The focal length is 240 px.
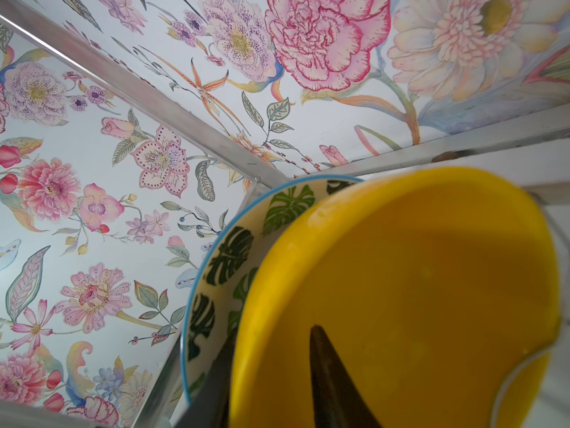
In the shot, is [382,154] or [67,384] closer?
[382,154]

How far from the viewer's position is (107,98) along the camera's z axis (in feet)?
1.82

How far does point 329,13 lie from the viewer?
0.711 ft

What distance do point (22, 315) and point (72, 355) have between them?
0.14 meters

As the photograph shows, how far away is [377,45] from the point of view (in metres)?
0.22

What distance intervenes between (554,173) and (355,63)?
0.598 feet

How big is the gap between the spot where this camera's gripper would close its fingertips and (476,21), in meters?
0.24

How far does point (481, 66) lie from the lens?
19.5 centimetres

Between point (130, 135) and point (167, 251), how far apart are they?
29.0 centimetres

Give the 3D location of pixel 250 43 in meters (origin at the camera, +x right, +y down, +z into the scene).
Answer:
(-0.044, -0.205, 0.296)

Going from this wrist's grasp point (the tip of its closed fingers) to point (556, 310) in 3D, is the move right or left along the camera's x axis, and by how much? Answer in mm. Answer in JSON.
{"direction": "right", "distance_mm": 99}

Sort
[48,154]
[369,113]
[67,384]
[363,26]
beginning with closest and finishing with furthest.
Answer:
[363,26], [369,113], [48,154], [67,384]

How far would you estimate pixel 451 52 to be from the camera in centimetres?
19.7

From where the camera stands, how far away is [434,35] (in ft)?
0.63

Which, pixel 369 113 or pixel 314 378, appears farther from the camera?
pixel 369 113

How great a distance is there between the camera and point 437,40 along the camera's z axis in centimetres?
19.5

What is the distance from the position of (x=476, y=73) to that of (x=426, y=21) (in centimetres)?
5.9

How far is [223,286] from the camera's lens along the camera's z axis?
9.5 centimetres

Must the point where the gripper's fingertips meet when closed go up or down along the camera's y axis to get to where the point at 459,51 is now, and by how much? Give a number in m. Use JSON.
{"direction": "up", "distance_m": 0.169}

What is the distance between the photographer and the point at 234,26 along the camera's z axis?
28.2cm

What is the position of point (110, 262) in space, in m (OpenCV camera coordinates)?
(-0.430, 0.111, 0.576)

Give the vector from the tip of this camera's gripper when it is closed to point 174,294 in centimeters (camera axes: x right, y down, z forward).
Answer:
(-29.0, 15.3, 53.5)

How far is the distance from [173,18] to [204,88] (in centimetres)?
14.2

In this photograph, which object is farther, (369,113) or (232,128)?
(232,128)

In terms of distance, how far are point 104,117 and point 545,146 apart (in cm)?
74.8

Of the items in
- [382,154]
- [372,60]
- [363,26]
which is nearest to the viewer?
[363,26]

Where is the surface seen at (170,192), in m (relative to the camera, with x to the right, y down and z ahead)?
(-0.304, -0.055, 0.616)
